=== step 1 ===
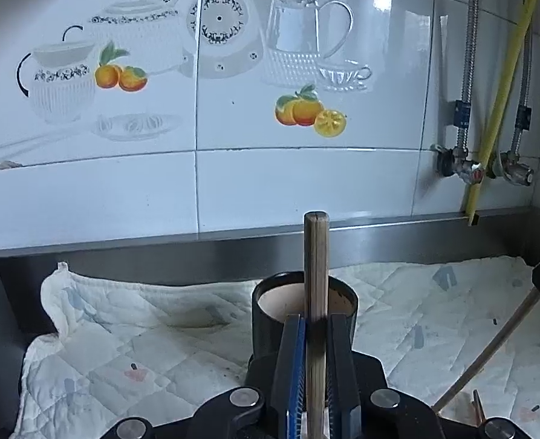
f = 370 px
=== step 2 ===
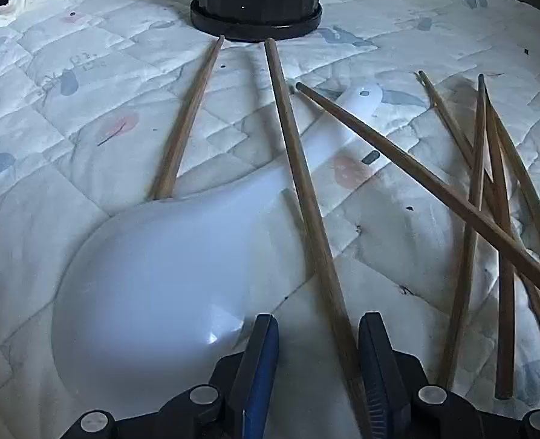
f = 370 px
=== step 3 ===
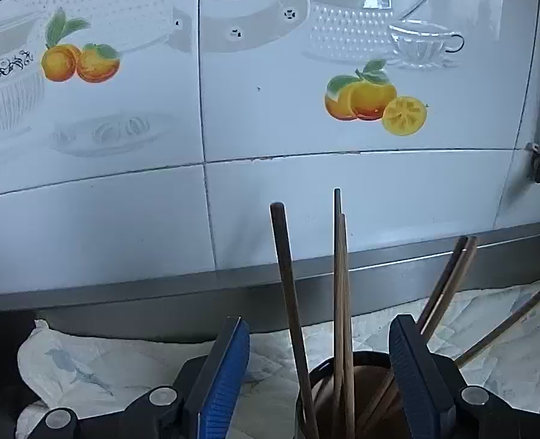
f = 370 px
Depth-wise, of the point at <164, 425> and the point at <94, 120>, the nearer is the point at <164, 425>.
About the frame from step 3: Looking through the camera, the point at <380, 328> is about 378 mm away.
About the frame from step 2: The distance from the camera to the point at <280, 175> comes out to 168 mm.
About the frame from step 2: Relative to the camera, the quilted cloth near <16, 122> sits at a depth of 191 mm.
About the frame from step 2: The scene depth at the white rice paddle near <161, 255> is 128 mm.
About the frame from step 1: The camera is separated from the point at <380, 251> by 532 mm.
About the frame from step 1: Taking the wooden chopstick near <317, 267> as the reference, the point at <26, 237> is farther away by 294 mm.
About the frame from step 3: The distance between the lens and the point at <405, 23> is 259 mm.
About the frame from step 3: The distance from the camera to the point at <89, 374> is 328 mm.
